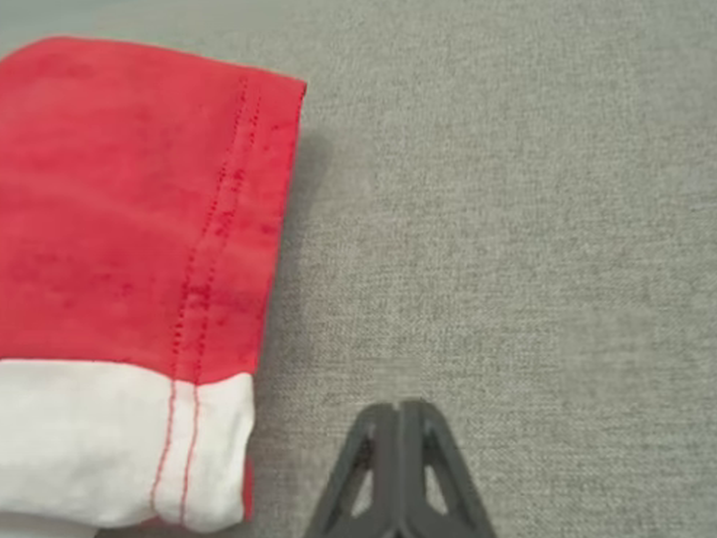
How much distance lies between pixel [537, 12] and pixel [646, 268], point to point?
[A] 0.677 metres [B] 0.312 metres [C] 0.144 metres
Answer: [C] 0.144 metres
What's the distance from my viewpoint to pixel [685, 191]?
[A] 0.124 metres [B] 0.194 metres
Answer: [B] 0.194 metres
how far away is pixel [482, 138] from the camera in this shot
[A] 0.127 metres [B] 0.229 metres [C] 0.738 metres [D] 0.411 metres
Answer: [B] 0.229 metres
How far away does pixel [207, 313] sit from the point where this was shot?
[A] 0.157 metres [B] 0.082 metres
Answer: [A] 0.157 metres
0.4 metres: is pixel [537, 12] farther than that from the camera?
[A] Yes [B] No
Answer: [B] No
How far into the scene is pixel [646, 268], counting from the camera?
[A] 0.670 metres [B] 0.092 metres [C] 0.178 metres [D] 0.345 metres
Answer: [C] 0.178 metres
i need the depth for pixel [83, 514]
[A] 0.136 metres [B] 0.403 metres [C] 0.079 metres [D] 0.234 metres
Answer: [A] 0.136 metres
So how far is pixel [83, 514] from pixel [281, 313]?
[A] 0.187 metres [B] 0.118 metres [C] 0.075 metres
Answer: [C] 0.075 metres
